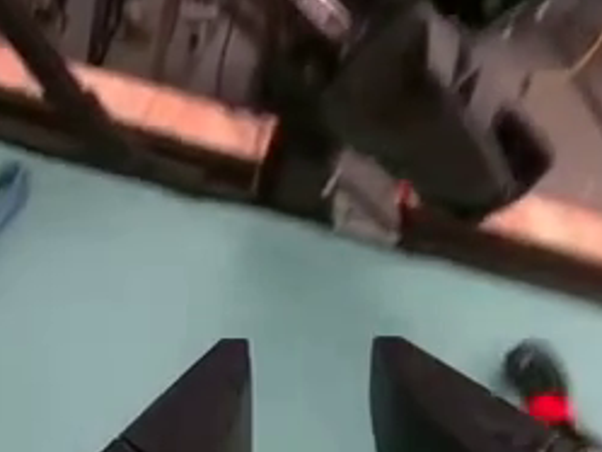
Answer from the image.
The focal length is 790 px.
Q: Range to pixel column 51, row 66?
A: 53.4 cm
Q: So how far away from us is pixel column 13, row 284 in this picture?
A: 45.0 cm
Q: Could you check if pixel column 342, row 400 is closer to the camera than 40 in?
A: yes
